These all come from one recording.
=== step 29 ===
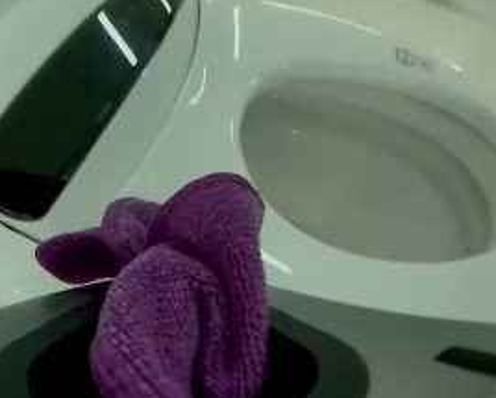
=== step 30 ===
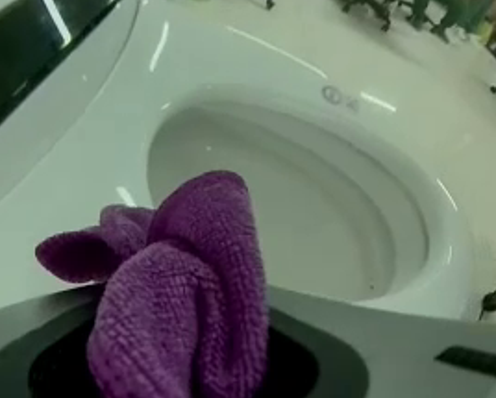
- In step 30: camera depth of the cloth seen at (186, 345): 69 mm
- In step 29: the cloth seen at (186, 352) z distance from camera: 66 mm
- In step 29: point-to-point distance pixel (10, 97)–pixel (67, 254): 90 mm
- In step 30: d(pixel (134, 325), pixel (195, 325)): 16 mm
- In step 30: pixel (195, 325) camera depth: 73 mm
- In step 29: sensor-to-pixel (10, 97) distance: 102 mm
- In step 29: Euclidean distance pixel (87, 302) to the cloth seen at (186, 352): 36 mm
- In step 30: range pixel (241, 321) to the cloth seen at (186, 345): 15 mm
